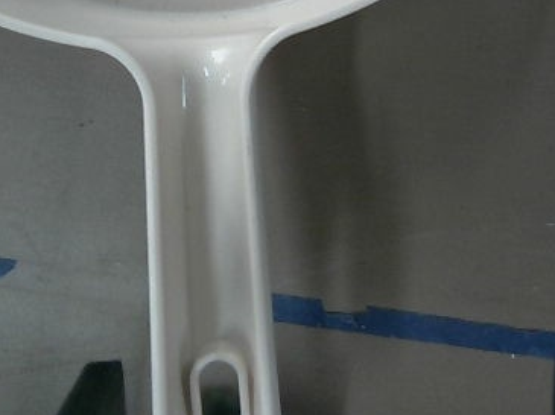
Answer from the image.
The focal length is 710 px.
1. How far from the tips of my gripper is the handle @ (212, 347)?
About 1.4 in
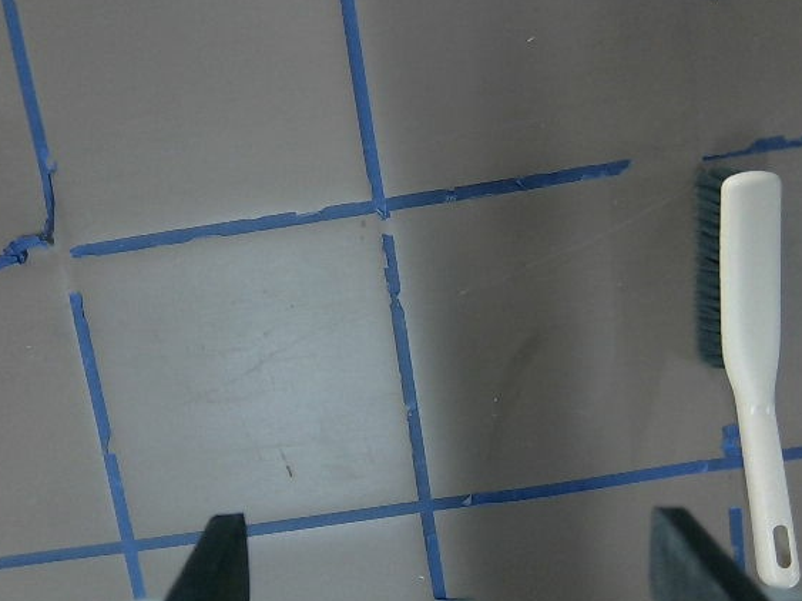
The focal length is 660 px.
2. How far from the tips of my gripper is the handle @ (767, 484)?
About 15.0 in
